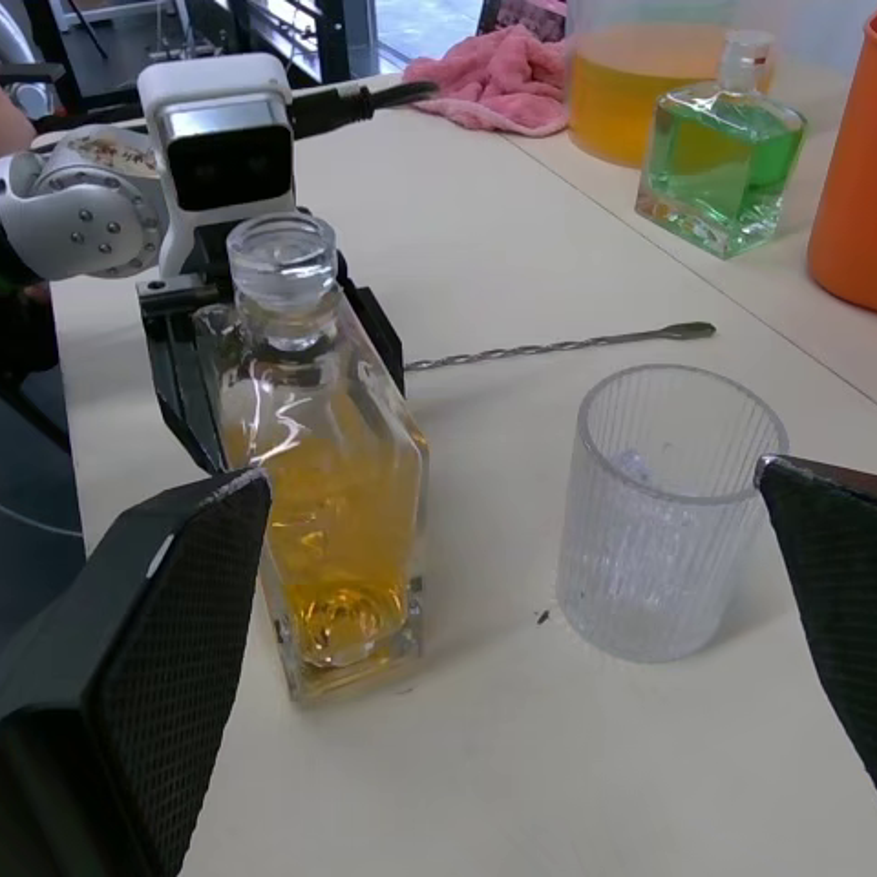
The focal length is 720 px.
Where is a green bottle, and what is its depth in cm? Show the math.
Location: (726, 145)
Opposite edges: (656, 119), (795, 160)
Size in pixels = √((795 − 656)² + (160 − 119)²) = 145 px
Real size ≈ 9.5 cm
Distance = focal length × real size ÷ size in pixels = 720 × 9.5 ÷ 145 = 47.2 cm
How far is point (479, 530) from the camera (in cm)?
32.1
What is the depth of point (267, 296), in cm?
18.4
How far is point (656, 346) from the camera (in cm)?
42.0
